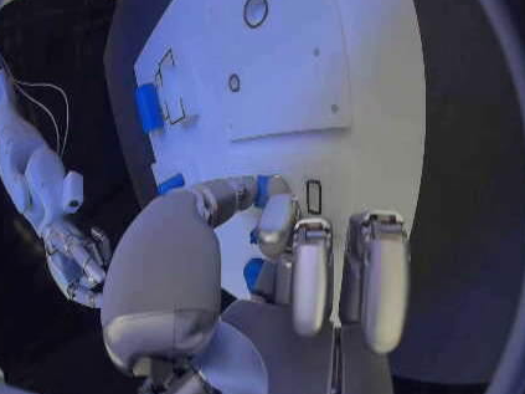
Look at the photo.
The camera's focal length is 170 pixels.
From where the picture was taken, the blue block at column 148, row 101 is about 20.4 centimeters away.
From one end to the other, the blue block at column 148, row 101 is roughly 5.5 centimeters.
